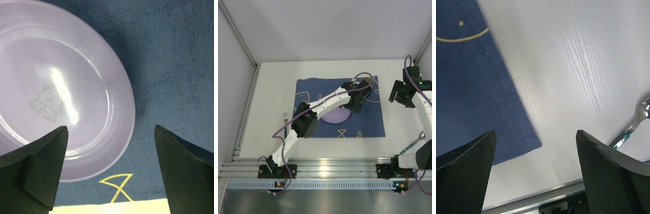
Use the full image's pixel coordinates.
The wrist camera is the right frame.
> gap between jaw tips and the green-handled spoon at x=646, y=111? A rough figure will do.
It measures 0.25 metres.
